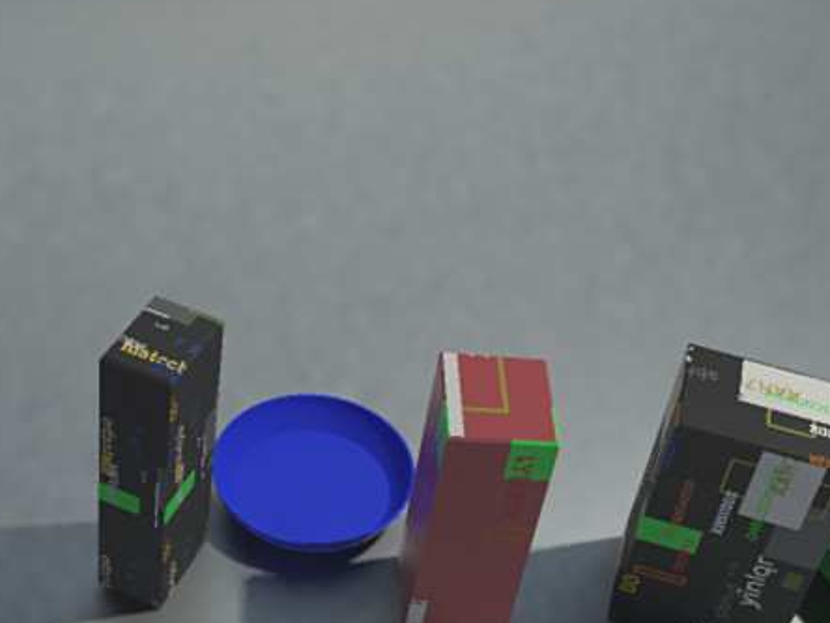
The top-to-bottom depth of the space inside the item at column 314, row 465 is 1.0 cm.
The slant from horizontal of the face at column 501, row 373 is 0°.
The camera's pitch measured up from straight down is 49°.
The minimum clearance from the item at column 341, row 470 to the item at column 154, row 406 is 0.6 cm.
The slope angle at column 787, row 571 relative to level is 90°.
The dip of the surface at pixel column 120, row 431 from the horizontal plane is 90°.
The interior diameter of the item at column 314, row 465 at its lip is 6.1 cm.
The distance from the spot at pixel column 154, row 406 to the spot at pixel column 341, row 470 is 10.9 cm.
